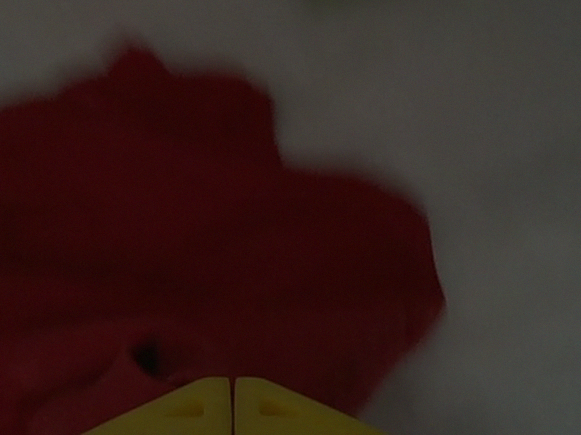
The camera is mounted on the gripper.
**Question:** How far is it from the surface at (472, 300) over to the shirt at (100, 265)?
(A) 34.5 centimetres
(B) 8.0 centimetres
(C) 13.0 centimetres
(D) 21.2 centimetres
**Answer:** (D)

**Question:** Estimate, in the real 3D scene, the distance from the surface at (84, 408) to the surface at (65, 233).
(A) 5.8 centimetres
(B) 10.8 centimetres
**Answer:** (B)

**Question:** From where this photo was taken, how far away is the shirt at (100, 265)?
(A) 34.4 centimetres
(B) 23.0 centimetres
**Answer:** (A)

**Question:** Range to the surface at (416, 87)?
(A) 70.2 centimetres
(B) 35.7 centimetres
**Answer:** (B)

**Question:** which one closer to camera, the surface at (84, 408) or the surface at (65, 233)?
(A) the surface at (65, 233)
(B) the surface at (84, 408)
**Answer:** (B)

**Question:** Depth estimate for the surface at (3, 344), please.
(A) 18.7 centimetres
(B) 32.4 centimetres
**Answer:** (B)

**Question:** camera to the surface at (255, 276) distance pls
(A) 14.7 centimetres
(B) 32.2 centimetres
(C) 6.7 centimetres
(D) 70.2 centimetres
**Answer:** (B)

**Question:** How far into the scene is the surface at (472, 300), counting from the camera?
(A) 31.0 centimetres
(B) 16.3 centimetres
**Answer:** (A)

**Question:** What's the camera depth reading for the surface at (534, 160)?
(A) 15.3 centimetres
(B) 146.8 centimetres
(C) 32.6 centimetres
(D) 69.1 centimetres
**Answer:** (C)

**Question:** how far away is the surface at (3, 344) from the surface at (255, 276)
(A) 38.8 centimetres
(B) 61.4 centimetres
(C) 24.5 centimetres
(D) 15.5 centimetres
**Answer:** (D)

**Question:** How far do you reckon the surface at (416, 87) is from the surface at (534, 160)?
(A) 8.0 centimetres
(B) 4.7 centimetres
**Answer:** (A)

